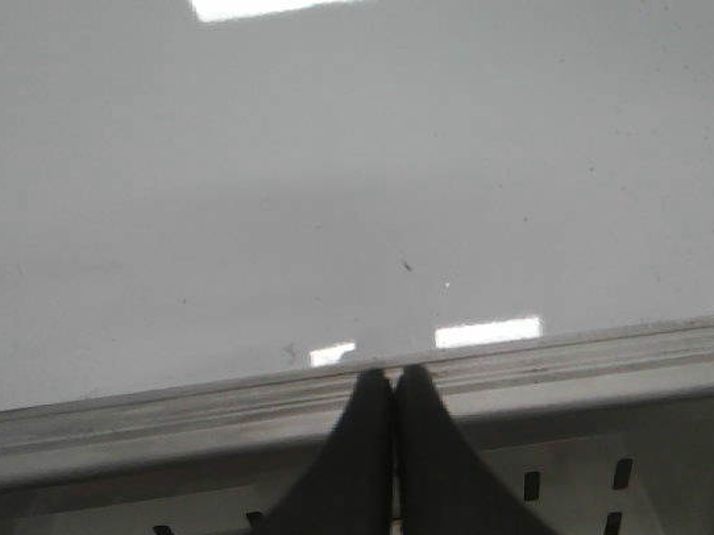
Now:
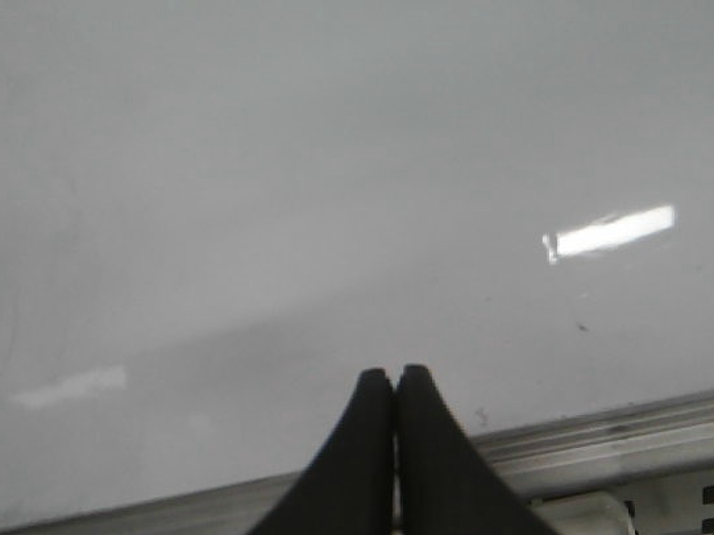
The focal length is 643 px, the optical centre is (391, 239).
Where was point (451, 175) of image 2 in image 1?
[303, 99]
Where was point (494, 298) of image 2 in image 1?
[328, 231]
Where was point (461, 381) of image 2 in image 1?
[279, 316]
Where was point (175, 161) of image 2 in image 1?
[5, 34]
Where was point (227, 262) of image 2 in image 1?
[40, 153]
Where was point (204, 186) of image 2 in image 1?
[32, 66]
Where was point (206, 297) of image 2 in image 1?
[6, 187]
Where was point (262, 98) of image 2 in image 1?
out of view
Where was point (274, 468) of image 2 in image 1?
[46, 394]
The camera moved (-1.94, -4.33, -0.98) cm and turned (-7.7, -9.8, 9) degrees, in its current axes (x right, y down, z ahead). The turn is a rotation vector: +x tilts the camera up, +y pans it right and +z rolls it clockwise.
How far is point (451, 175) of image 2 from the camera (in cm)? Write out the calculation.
Same point in image 1: (303, 99)
Lens distortion: small
Corrected for the turn = (303, 99) rotated by (7.7, 9.8, -9) degrees = (384, 15)
Disparity in y = 15 - 175 = -160 px
Pixels from centre = 15 - 239 = -224 px
Depth = (focal length * move down - pixels from centre * move ahead) / disparity = (643 * (-4.33) - (-224) * (-0.98)) / (-160) = (-2784.19 - 219.52) / (-160) = -3003.71 / (-160) = 18.8 cm
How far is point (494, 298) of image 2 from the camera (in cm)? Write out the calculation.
Same point in image 1: (328, 231)
Lens distortion: small
Corrected for the turn = (328, 231) rotated by (7.7, 9.8, -9) degrees = (431, 146)
Disparity in y = 146 - 298 = -152 px
Pixels from centre = 146 - 239 = -93 px
Depth = (focal length * move down - pixels from centre * move ahead) / disparity = (643 * (-4.33) - (-93) * (-0.98)) / (-152) = (-2784.19 - 91.14) / (-152) = -2875.33 / (-152) = 18.9 cm
